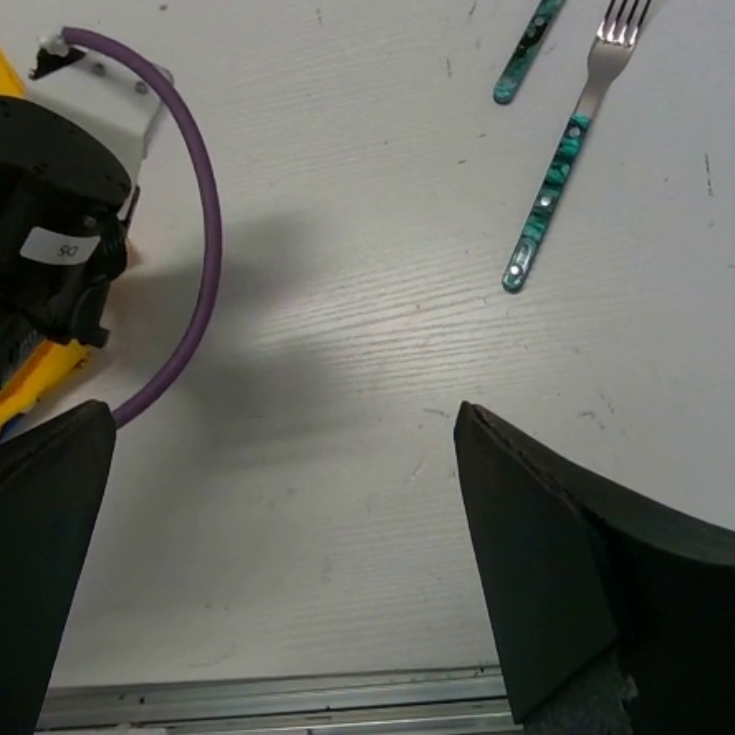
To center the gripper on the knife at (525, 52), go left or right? Right.
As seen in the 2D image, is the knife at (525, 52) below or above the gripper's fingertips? Above.
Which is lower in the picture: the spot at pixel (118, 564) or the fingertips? The spot at pixel (118, 564).
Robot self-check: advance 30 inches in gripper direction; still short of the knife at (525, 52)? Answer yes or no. No.
